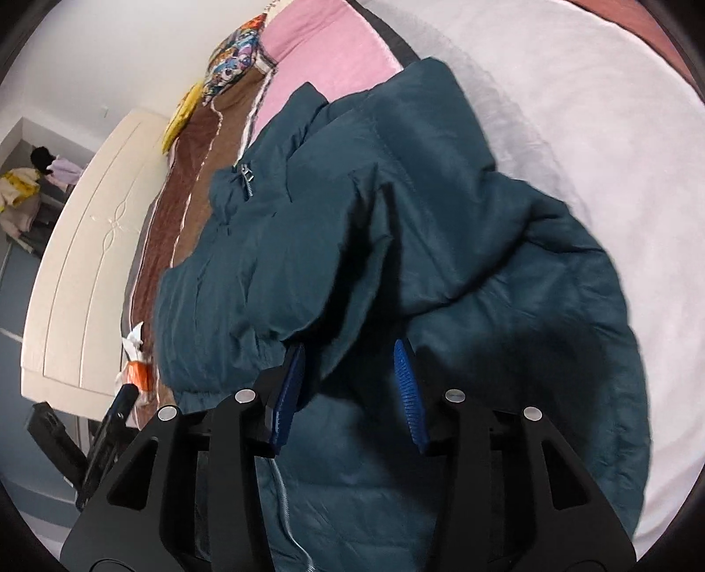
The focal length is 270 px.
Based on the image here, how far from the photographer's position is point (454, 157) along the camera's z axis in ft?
0.446

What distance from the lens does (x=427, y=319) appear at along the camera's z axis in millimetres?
151

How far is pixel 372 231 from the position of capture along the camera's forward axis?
14.4 cm

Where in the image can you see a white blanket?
[573,110]

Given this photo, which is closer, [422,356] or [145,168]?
[422,356]

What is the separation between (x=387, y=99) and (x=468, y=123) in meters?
0.067

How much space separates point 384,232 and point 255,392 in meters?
0.103

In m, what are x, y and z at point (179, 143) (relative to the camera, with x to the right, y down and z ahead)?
(-0.833, -0.678, 0.998)

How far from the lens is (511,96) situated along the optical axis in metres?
0.159

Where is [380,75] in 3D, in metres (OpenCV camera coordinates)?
(0.041, -0.274, 0.279)

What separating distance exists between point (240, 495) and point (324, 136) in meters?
0.236

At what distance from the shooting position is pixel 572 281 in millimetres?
108

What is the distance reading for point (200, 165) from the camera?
785 millimetres

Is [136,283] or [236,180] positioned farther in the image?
[136,283]

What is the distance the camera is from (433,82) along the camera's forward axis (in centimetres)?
15.9

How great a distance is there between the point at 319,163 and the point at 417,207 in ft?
0.324

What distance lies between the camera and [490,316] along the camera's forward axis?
133mm

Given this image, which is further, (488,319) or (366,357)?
(366,357)

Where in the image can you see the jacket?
(352,242)
